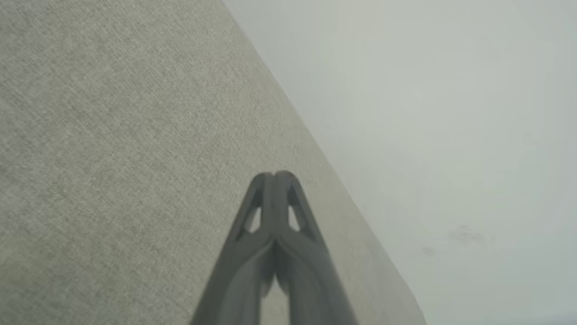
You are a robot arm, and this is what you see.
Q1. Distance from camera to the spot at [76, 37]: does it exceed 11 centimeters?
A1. Yep

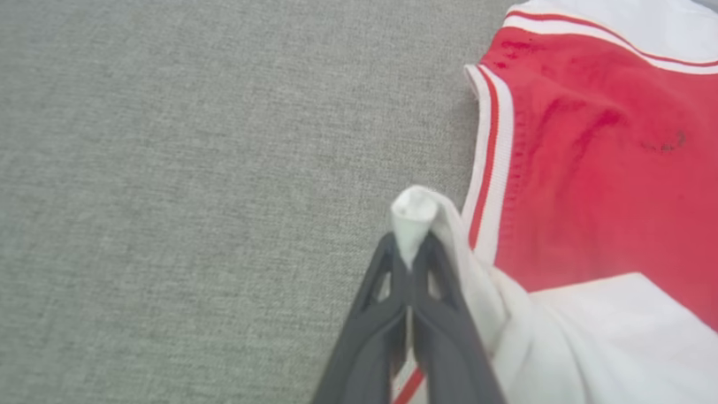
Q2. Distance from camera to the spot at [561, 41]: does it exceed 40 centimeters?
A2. Nope

